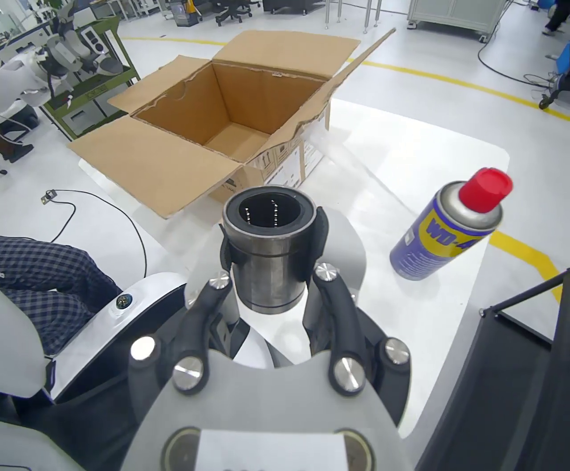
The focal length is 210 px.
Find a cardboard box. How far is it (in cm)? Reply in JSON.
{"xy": [202, 125], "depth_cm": 53.1}
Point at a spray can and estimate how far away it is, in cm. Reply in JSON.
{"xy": [464, 211], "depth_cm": 19.2}
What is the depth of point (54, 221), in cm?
139.5
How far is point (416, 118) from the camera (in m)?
1.478
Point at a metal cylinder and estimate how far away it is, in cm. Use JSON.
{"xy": [262, 278], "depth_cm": 11.1}
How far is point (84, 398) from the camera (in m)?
0.470
